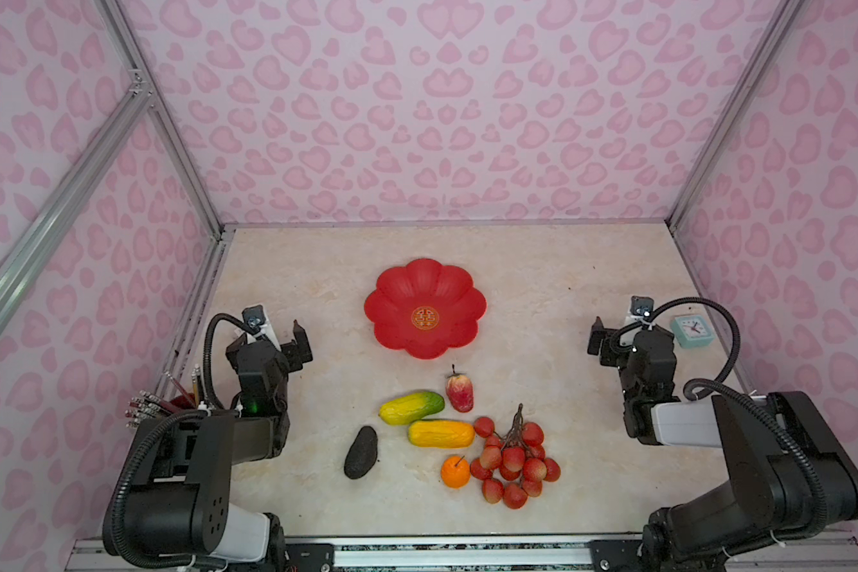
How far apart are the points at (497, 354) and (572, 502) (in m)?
0.302
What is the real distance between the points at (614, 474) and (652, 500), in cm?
6.9
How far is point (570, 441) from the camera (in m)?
0.883
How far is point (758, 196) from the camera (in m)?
0.987
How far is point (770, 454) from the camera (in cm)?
46.5
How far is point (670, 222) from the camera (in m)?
1.251
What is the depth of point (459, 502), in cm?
81.6
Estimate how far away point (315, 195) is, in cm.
120.8
